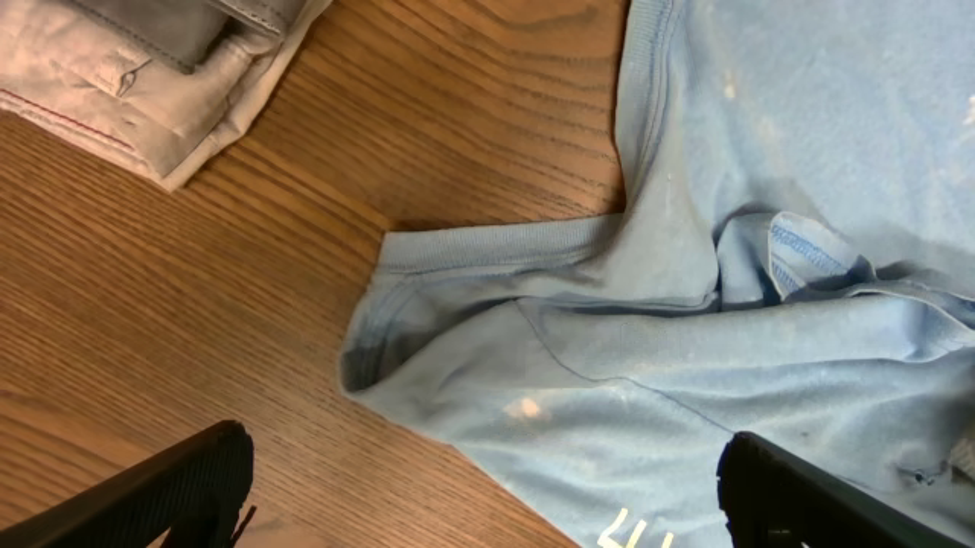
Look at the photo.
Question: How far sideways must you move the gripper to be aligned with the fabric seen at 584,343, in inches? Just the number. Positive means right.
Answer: 1.7

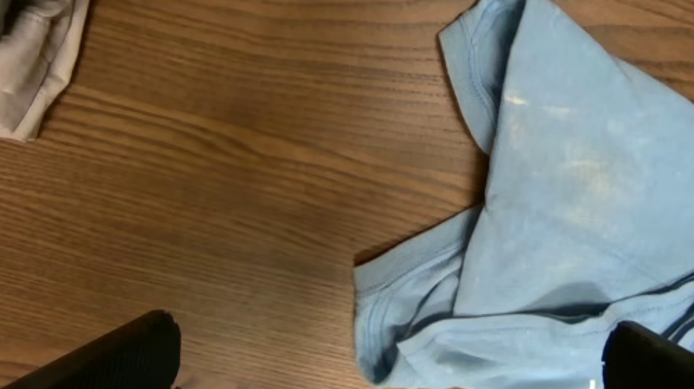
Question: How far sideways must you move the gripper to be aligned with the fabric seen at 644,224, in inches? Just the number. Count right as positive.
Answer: 5.8

